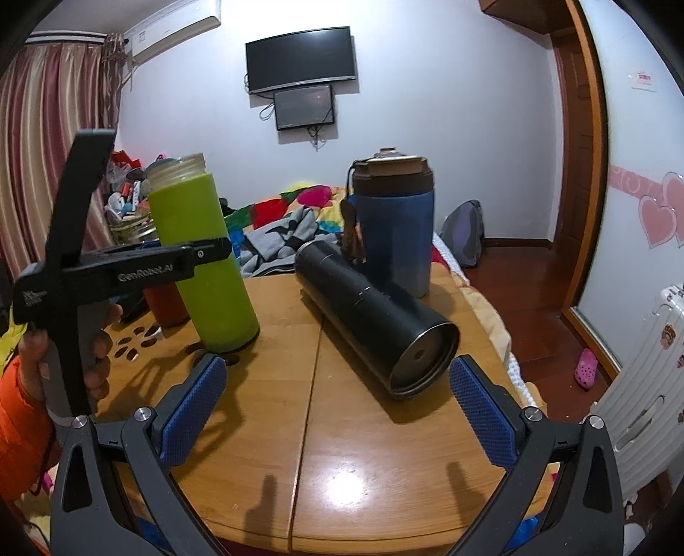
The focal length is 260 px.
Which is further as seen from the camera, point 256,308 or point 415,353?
point 256,308

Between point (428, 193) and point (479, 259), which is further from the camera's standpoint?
point (479, 259)

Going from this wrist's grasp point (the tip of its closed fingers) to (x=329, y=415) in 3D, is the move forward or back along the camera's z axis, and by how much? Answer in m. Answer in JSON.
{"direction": "forward", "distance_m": 0.044}

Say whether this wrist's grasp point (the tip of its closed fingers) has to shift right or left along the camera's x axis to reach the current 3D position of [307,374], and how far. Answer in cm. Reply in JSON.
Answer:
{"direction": "left", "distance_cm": 2.4}

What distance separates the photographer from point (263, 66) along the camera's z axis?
1317 millimetres

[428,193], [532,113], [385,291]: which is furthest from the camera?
[532,113]

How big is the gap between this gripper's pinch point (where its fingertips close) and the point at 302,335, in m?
0.131

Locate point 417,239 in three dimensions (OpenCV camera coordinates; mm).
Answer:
(79, -44, 246)

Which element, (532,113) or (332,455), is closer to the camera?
(332,455)

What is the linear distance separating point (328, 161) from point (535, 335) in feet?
5.608

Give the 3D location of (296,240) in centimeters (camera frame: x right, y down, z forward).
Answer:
(-11.4, -12.9, 75.6)

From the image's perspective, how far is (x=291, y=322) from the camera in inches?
10.96

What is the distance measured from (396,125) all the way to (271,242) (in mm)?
1426

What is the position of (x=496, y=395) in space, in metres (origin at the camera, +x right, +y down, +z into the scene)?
(0.059, 0.041, 0.077)

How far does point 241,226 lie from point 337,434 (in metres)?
0.857

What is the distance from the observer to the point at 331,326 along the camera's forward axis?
26.5 cm

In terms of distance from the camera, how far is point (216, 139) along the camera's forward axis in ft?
5.376

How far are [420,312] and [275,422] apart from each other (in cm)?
12.7

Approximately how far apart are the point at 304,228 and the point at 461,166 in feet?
5.076

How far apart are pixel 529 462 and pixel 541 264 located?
232.8cm

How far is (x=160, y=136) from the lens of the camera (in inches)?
62.26

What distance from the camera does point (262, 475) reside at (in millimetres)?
131

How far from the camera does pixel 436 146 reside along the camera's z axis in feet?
5.322

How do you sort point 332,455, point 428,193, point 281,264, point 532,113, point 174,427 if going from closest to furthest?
point 174,427 < point 332,455 < point 428,193 < point 281,264 < point 532,113

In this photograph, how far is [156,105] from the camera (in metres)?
1.437

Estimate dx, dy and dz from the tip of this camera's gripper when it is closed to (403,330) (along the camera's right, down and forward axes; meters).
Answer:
(0.040, -0.009, 0.027)

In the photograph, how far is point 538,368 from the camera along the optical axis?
87.5 centimetres
